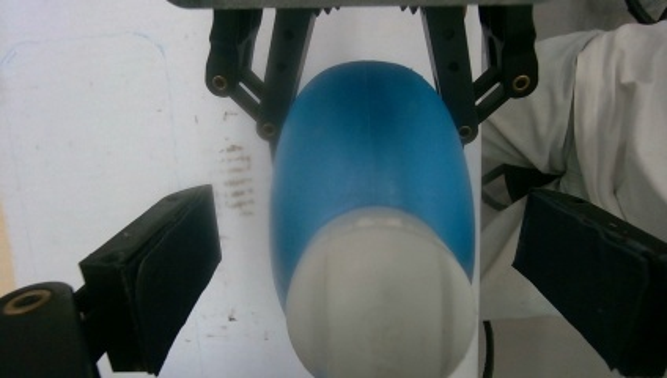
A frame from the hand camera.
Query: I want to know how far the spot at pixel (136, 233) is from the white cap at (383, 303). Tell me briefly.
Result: The distance is about 64 mm.
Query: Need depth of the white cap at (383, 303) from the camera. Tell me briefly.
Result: That's 47 mm.
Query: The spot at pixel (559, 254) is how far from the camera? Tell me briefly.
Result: I'd estimate 92 mm.
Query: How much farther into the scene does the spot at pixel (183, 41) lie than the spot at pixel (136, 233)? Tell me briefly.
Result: 247 mm farther.
